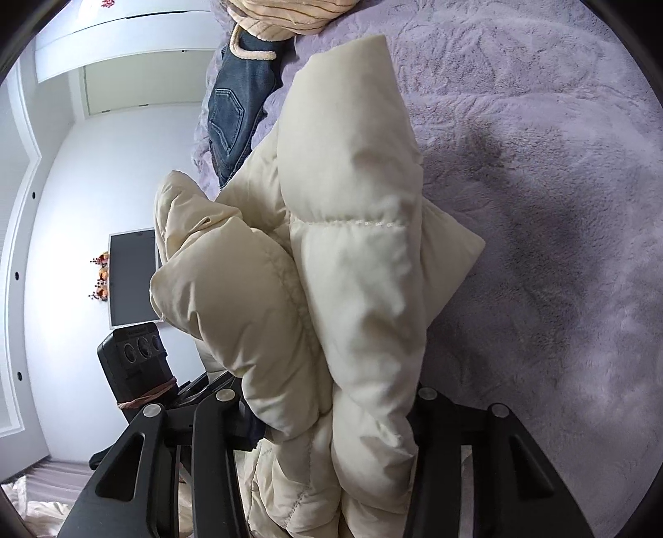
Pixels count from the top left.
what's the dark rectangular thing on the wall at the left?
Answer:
it looks like a flat screen, probably a tv.
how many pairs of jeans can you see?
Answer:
one
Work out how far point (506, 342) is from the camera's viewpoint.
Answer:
around 5 inches
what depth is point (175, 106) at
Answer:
around 79 inches
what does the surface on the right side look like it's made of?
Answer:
soft, plush fabric
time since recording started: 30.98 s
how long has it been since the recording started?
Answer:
it's been 30.98 seconds since the recording started.
